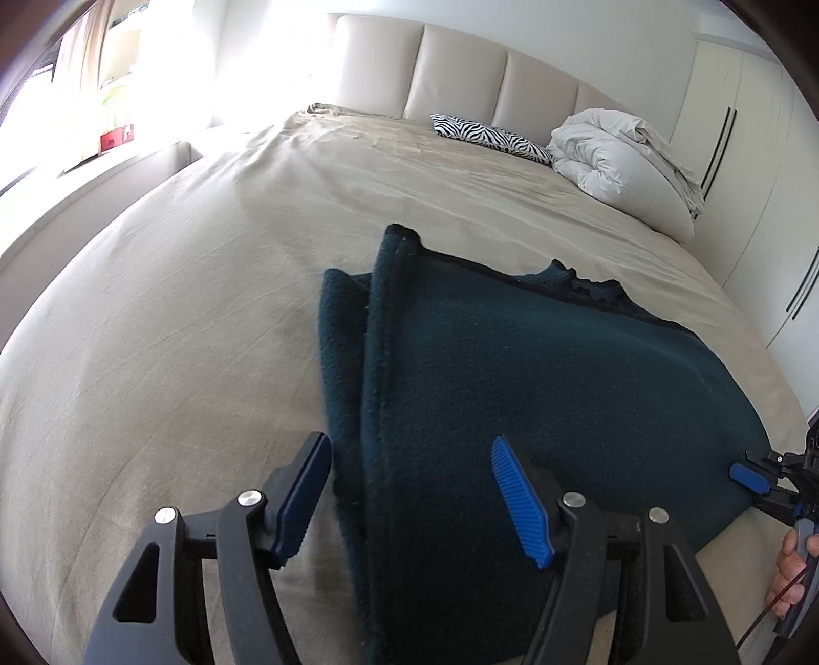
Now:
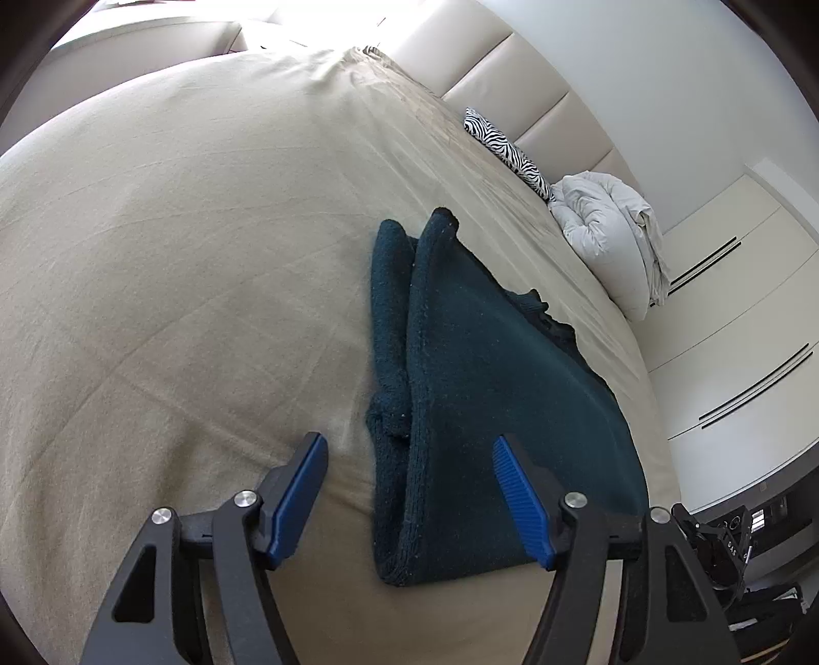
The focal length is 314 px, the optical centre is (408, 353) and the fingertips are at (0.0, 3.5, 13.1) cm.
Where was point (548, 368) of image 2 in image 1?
[589, 348]
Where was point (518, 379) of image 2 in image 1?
[542, 385]
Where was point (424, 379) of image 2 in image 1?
[378, 451]
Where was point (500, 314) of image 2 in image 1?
[507, 311]
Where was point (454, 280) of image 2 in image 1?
[429, 299]
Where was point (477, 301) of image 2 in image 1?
[468, 310]
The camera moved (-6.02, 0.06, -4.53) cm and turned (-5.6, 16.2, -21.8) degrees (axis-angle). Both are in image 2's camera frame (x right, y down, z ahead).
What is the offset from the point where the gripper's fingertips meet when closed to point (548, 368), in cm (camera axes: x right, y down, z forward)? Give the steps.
Same point in image 1: (589, 348)
Lens distortion: too large to triangulate
Depth by eye ≈ 28.0 cm
Right of the camera ≈ 13.4 cm
Down from the camera ≈ 1.5 cm
From the fingertips = (right, down, depth) - fingertips = (13.4, 1.5, 28.0) - (0.0, 3.5, 13.1) = (13.4, -2.0, 14.9) cm
Between the fingers? no
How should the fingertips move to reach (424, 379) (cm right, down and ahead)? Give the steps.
Same point in image 1: (378, 451)
Lens distortion: small
Without the rotation = (378, 451) rotated by (5.6, -16.2, 21.8) degrees = (256, 389)
Parallax in x = 256 - 424 = -168 px
Pixels from centre = 256 - 408 = -152 px
Depth = (focal length * move right - pixels from centre * move ahead) / parallax = (314 * (-6.02) - (-152) * (-4.53)) / (-168) = (-1890.28 - 688.56) / (-168) = -2578.84 / (-168) = 15.4 cm
Right of the camera = (x - centre x) * depth / focal length = (424 - 408) * 15.4 / 314 = 0.8 cm
Down from the camera = (y - centre y) * depth / focal length = (379 - 353) * 15.4 / 314 = 1.3 cm
From the fingertips = (right, down, depth) - fingertips = (0.8, 1.3, 15.4) - (0.0, 3.5, 13.1) = (0.8, -2.2, 2.3) cm
Between the fingers? no
